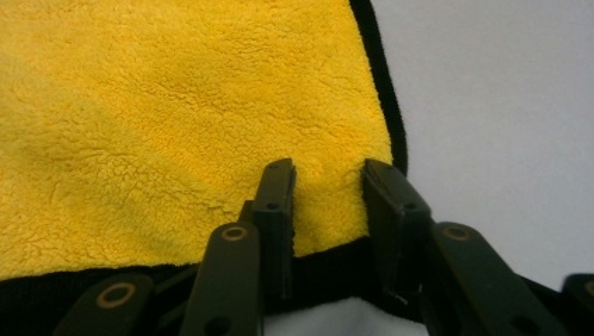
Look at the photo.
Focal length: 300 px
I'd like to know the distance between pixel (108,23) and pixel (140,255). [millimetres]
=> Around 104mm.
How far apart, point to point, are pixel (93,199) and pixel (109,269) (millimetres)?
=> Around 23mm.
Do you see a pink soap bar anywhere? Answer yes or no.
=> No.
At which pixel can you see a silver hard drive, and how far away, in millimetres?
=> I can't see the silver hard drive here.
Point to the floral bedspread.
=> I'd need a view that shows the floral bedspread, and this one doesn't.
